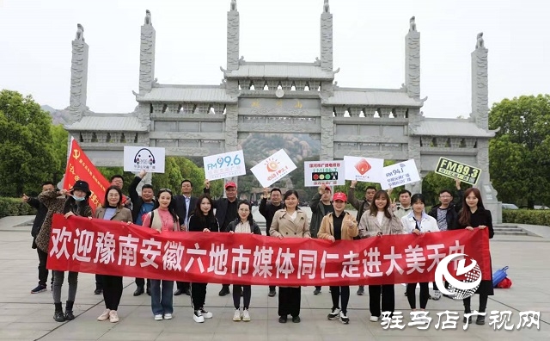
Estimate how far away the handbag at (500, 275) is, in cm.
796.1
